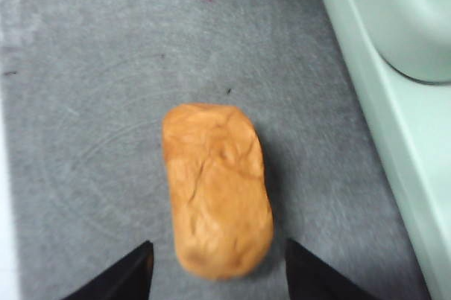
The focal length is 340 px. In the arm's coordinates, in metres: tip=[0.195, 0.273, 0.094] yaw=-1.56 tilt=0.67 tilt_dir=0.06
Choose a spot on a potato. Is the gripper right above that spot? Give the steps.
Potato: pixel (217, 188)
Where the gripper would land: (222, 254)
Error right in the image ≈ -0.003 m
Error up in the image ≈ 0.029 m
Image right, in the arm's axes = (cos(yaw), sin(yaw)) = (cos(-1.56), sin(-1.56)) = (0.011, -1.000)
Image up, in the arm's axes = (-sin(yaw), cos(yaw)) = (1.000, 0.011)
Move = error right · image right + error up · image up = -0.003 · (0.011, -1.000) + 0.029 · (1.000, 0.011) = (0.029, 0.003) m
Goal = tip + move = (0.195, 0.273) + (0.029, 0.003) = (0.224, 0.276) m
Length of the move = √(0.029² + 0.003²) = 0.029 m
Lined up (within 0.02 m)? 0.029 ≥ 0.02, so no
